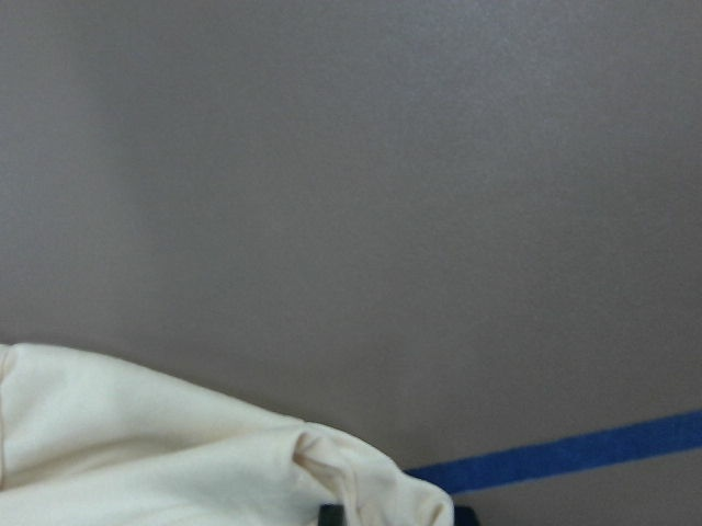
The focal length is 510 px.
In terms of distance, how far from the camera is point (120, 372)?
0.172 m

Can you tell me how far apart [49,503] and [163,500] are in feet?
0.146

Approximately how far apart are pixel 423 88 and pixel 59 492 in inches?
7.06

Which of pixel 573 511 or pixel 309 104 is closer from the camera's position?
pixel 573 511

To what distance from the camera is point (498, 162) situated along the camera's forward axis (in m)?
0.151

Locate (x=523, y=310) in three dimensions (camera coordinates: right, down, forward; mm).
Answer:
(50, 14, 149)

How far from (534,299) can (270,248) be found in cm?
8.4

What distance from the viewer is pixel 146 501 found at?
16.1 centimetres

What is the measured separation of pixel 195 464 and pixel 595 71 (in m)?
0.167

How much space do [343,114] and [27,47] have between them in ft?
0.425

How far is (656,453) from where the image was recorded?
0.457ft

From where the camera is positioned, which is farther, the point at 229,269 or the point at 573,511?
the point at 229,269

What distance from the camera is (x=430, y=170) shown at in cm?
15.6

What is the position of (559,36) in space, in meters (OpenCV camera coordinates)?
(0.061, -0.066, 0.148)

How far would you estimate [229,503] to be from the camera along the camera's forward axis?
0.157 metres

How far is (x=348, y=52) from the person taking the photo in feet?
0.536

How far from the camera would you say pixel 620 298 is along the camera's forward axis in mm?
143

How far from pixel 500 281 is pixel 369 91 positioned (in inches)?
2.84

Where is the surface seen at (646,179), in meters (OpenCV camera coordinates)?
(0.082, -0.023, 0.142)

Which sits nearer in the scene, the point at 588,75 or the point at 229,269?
the point at 588,75

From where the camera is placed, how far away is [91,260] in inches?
7.20
